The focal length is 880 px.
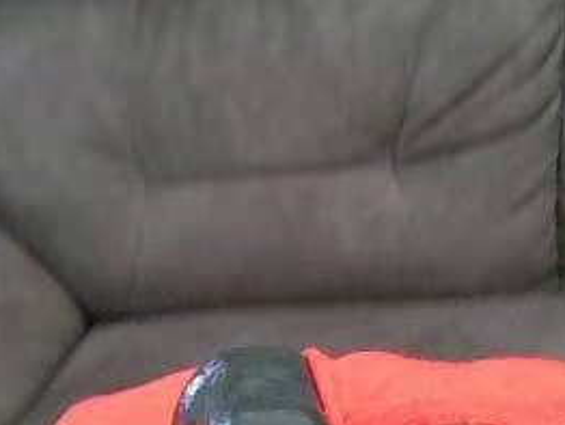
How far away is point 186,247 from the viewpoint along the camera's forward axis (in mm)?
810

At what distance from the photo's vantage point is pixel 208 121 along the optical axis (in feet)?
2.602

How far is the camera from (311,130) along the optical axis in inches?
30.76

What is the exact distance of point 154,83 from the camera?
799 mm

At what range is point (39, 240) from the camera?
2.749ft

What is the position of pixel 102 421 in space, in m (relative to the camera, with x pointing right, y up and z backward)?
(-0.022, -0.026, -0.106)

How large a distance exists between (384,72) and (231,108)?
0.136 meters

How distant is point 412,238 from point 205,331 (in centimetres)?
20.1

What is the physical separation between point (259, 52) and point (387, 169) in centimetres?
14.9

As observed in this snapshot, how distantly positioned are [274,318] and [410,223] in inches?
5.76

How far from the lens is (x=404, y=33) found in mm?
766

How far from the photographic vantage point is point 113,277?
2.728ft

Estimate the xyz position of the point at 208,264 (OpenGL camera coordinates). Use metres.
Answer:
(-0.068, -0.048, -0.807)

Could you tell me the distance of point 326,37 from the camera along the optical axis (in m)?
0.773

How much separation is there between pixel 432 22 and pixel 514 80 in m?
0.084

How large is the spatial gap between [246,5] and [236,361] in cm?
72.5

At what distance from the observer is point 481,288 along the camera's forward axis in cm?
77.8

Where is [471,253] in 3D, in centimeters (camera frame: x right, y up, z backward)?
(16.5, -3.7, -77.4)
